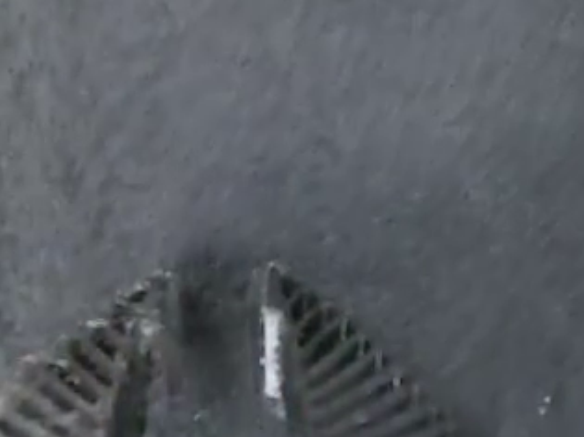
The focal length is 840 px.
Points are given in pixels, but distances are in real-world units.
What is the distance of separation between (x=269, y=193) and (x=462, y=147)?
2.9cm

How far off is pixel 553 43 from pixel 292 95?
0.04 metres

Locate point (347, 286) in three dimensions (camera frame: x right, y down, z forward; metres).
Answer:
(0.008, 0.010, 0.129)

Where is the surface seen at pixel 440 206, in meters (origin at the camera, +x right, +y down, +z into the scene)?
(0.022, -0.002, 0.128)

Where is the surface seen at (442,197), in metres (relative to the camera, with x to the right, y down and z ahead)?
(0.022, -0.003, 0.128)

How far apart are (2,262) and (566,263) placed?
0.09 meters

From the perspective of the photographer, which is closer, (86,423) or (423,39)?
(86,423)

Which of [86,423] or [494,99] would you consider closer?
[86,423]

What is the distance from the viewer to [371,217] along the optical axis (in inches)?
5.00

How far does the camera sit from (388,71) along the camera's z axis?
0.12 m

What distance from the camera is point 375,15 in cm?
12.0

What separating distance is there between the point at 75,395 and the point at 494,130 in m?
0.07

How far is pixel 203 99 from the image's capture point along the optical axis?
0.12m

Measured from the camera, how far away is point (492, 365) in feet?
0.45

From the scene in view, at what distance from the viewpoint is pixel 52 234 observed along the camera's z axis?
121mm

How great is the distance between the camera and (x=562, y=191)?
13.0 cm

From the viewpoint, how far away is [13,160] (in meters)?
0.12

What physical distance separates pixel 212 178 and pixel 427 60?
0.04 m

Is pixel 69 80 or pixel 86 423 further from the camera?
pixel 69 80

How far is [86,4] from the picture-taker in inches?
4.52

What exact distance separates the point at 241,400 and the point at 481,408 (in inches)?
1.50
